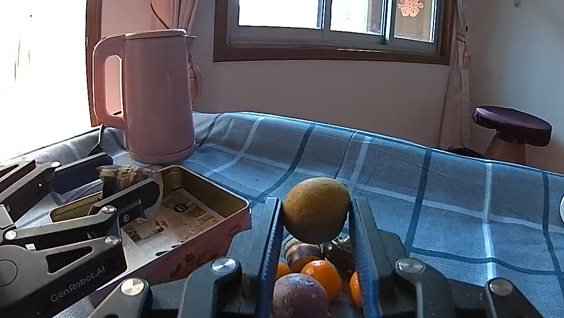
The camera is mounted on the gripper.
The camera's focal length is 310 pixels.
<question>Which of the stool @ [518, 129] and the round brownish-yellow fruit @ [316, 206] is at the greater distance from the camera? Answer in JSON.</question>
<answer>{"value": "stool"}</answer>
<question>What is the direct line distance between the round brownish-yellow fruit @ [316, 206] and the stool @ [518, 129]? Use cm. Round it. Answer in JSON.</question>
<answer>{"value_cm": 203}</answer>
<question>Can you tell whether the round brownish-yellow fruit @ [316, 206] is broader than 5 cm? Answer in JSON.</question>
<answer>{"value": false}</answer>
